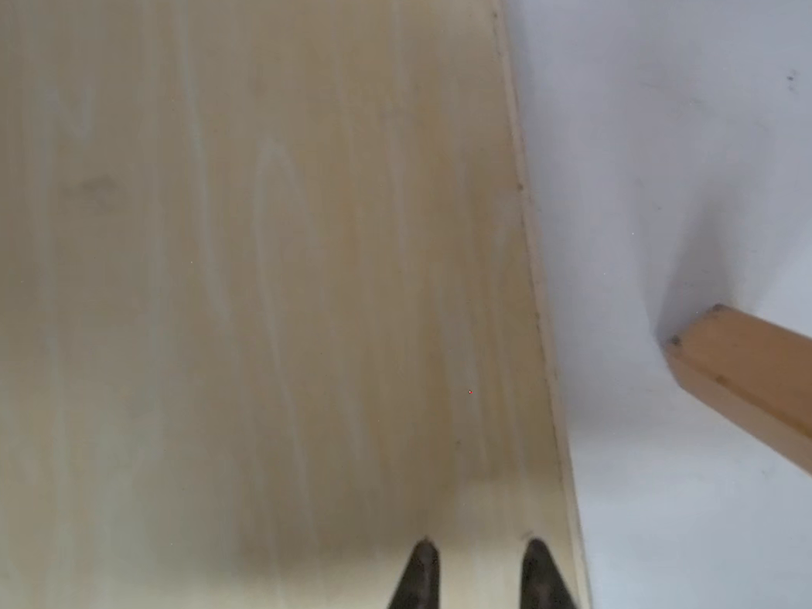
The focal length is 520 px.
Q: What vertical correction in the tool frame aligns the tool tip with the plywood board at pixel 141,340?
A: 2.9 cm up.
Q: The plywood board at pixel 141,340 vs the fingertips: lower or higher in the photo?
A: Higher.
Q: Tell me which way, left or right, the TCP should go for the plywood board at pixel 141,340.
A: Left.
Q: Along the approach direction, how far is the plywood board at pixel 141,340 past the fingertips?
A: ~2.6 cm.
